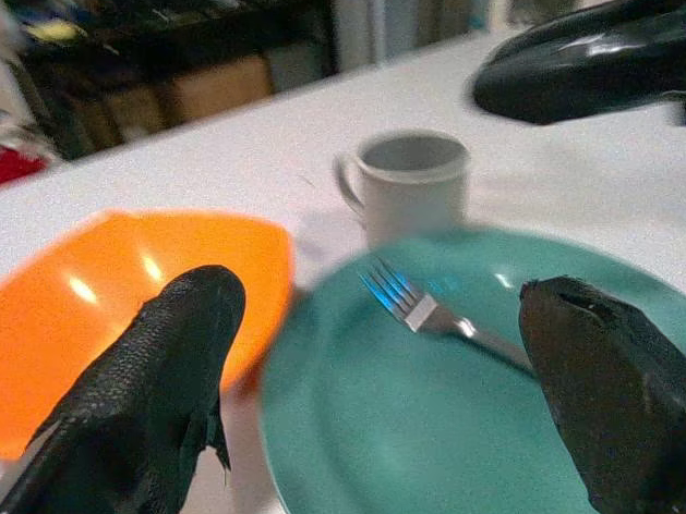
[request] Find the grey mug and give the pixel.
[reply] column 412, row 180
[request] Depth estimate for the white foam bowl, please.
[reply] I can't spot any white foam bowl.
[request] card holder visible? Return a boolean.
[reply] false
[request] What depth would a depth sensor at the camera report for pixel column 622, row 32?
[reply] 13.2 cm
